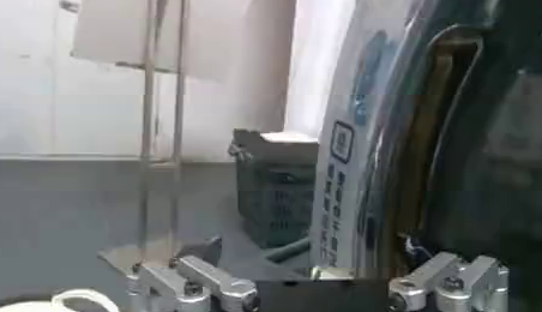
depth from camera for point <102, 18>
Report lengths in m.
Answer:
Looks like 1.207 m.
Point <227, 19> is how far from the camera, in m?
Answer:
1.427 m or so.
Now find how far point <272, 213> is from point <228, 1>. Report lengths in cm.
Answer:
I'd say 77.9 cm.
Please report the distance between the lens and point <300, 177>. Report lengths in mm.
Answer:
Estimated at 1474 mm.
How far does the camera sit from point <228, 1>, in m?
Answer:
The camera is 1.401 m from point <228, 1>.
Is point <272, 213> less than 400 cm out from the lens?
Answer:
yes
